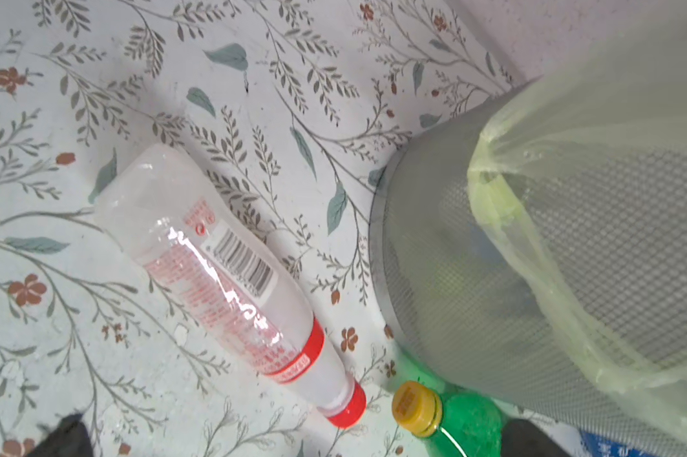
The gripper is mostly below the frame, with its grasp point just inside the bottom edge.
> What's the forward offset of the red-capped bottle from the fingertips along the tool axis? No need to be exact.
11 cm.
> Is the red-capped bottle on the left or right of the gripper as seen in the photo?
Left.
